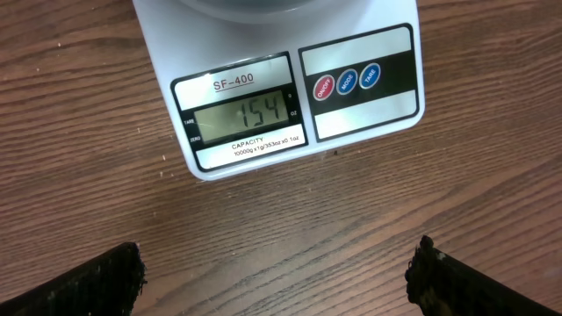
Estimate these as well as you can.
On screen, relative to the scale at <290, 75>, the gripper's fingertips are lower.
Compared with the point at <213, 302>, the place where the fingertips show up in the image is higher.
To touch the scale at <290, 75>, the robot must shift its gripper 0 centimetres to the right, 4 centimetres up and 10 centimetres forward.
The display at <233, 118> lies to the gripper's left.
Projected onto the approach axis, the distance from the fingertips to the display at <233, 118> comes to 9 centimetres.
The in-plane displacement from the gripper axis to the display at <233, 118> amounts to 3 centimetres to the left and 2 centimetres up.
